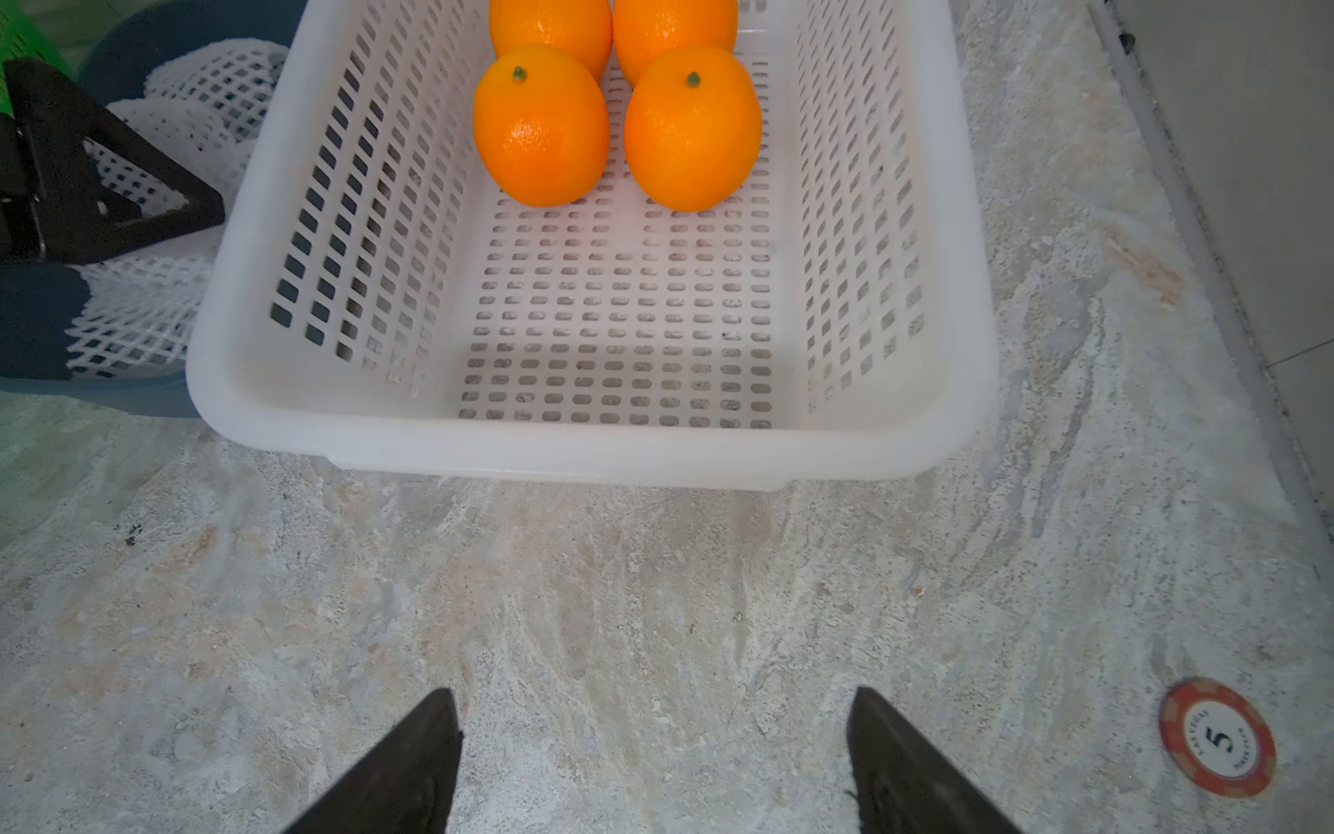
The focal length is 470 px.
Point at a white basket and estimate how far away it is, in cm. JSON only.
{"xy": [438, 328], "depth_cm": 26.1}
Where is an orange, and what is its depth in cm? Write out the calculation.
Location: (539, 108)
Endpoints: (474, 126), (609, 126)
Size in the image = 609 - 474 = 135 px
Actual size ≈ 7.2 cm
Depth = focal length · actual size / size in the image = 470 · 7.2 / 135 = 25.1 cm
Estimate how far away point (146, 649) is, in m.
0.246
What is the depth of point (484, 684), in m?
0.227
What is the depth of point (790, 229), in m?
0.271
